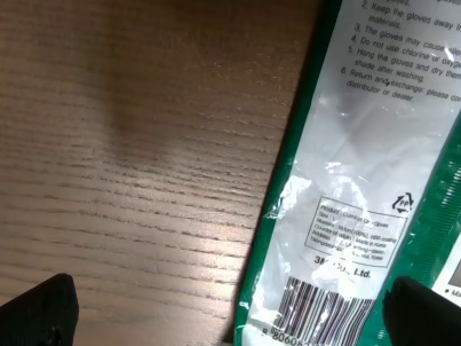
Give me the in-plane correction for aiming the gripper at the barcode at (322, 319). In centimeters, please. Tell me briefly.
4.0 cm right and 5.6 cm down.
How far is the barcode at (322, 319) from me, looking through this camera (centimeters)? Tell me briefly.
About 15.8 cm from the camera.
